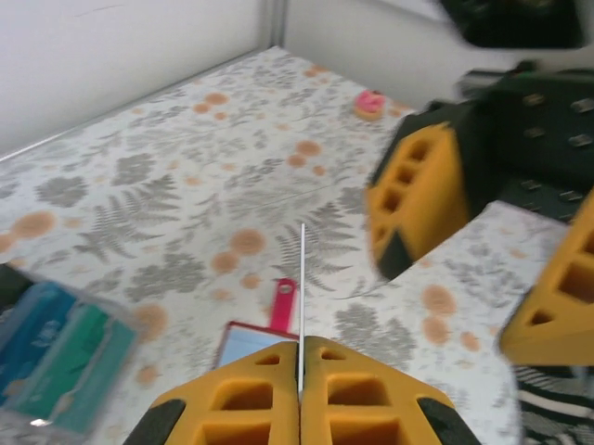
Measured from the camera, the card holder @ (243, 340) is three hundred fifty-eight millimetres away.
The point at (160, 128) sits five hundred seventy-eight millimetres from the camera.
From the lens, the point at (259, 32) is about eight hundred seventy-four millimetres away.
